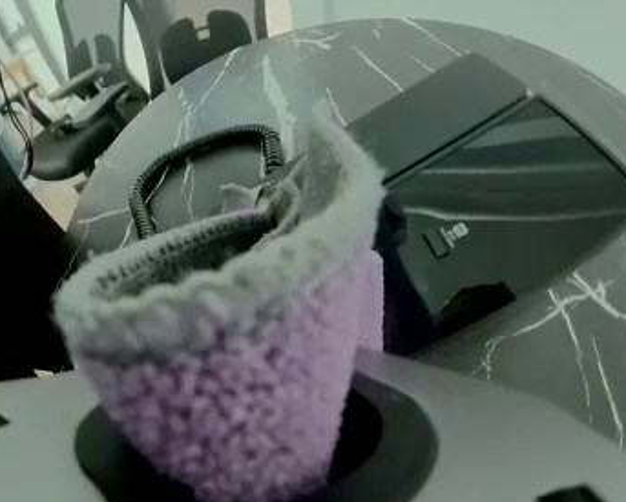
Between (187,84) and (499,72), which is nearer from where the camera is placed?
(499,72)

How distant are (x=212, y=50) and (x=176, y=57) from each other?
5.22 inches

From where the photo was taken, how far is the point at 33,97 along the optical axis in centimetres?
70.8

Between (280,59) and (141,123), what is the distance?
231 millimetres

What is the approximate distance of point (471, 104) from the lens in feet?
0.369

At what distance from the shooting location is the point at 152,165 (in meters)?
0.222

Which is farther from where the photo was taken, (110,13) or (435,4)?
(110,13)

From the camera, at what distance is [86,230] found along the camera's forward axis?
19.9 cm

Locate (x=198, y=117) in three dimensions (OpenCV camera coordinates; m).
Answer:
(-0.134, -0.157, 0.280)

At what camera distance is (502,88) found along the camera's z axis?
0.358ft

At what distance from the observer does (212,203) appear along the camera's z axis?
0.210 m

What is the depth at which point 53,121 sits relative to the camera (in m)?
0.798

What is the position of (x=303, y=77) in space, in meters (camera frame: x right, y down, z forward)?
(-0.005, -0.225, 0.316)

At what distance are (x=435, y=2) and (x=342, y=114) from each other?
0.615 m

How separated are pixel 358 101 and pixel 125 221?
10.57 inches

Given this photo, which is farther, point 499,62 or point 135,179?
point 499,62

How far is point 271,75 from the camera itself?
32.5 cm
